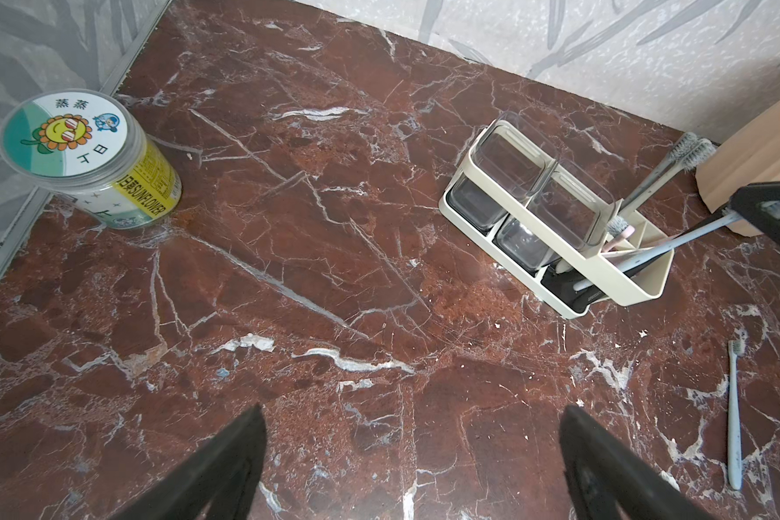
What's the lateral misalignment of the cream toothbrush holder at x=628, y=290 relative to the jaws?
21.3 centimeters to the right.
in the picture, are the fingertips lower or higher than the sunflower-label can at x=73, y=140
Lower.
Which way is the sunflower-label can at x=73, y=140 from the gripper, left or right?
Left.
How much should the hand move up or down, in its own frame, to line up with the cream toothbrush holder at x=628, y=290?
7.1 centimeters down.
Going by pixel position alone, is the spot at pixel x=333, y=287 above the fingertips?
Yes.
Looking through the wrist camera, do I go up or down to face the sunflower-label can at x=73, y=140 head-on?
Up.
